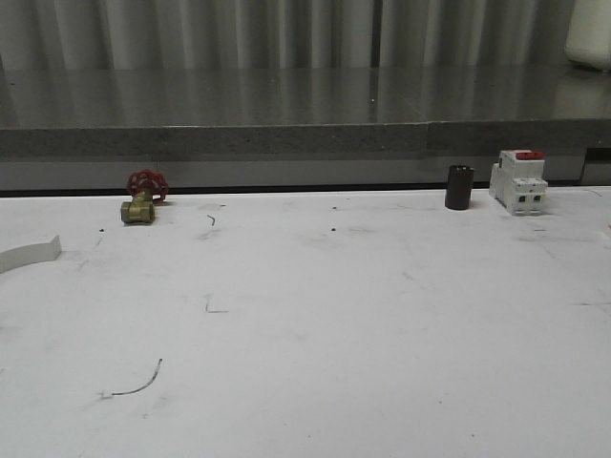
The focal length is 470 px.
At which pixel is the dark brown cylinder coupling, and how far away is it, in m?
(458, 189), 0.578 m
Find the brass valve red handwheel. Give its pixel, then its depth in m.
(148, 189), 0.603 m
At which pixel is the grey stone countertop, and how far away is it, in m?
(47, 114), 1.279 m
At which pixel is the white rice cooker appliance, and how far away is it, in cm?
(588, 40), 101.6 cm
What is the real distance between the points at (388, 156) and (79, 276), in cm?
41.1
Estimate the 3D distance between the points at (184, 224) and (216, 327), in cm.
21.6
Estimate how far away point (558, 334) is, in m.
0.37
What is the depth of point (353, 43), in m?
1.20
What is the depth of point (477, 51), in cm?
121.8
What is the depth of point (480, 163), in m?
0.66
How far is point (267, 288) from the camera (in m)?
0.44
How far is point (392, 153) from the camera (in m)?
0.64
